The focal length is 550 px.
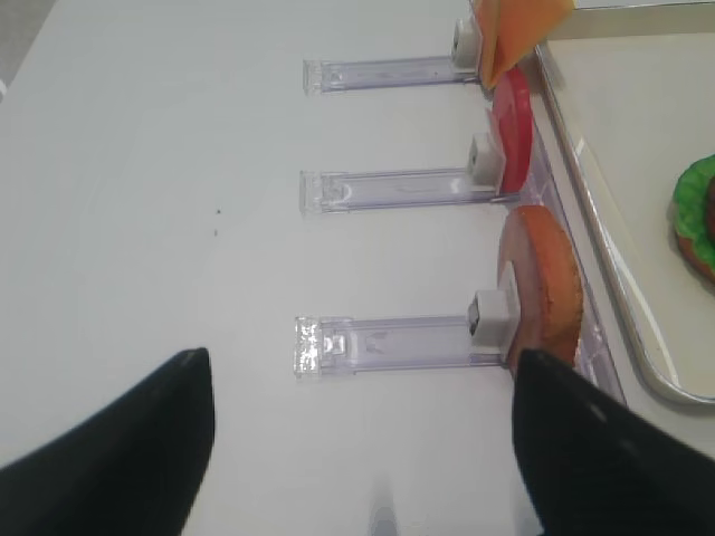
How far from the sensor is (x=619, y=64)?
487mm

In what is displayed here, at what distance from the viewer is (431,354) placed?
33.7 cm

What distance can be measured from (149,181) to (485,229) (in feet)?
0.860

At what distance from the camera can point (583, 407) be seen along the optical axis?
0.294 feet

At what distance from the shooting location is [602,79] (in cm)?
47.6

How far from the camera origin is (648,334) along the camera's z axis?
33.6cm

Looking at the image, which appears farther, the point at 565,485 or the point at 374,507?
the point at 374,507

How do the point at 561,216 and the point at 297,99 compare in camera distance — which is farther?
the point at 297,99

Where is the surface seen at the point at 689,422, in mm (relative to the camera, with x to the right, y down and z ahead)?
(184, 100, 307)

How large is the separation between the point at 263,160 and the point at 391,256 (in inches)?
5.47

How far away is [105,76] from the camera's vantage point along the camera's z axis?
51.5 centimetres

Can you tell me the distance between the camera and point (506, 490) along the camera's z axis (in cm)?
29.1

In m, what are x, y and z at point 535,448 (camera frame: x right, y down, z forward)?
(0.034, 0.039, 0.106)

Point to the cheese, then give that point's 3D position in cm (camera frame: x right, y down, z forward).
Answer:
[514, 34], at (12.5, -16.8, 44.1)

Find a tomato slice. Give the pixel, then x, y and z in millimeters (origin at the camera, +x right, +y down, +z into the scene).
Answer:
(514, 144), at (101, -64, 357)

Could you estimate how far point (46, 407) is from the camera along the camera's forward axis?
0.330 meters

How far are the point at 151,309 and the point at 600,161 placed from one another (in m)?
0.345

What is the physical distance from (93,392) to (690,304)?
0.374 m

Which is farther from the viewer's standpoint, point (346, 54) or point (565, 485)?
point (346, 54)
